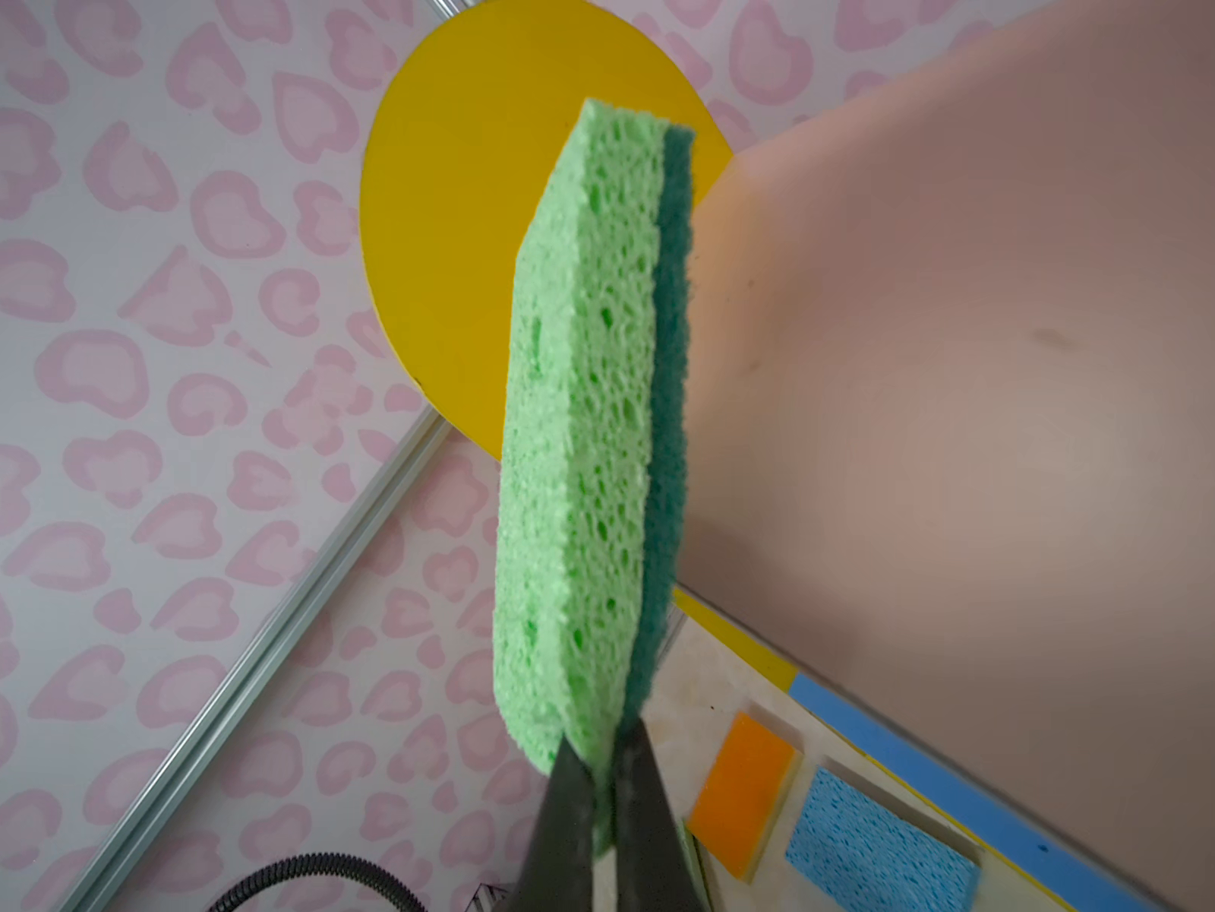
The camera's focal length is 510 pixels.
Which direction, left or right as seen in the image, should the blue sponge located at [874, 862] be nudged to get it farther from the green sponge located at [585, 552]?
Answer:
Right
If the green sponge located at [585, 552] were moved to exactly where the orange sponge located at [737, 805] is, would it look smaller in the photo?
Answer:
Yes
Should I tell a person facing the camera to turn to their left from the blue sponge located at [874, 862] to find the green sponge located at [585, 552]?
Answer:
No
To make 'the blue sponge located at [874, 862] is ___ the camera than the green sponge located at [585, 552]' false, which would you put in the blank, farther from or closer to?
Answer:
Closer to
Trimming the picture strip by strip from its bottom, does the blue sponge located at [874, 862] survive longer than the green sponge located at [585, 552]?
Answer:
No
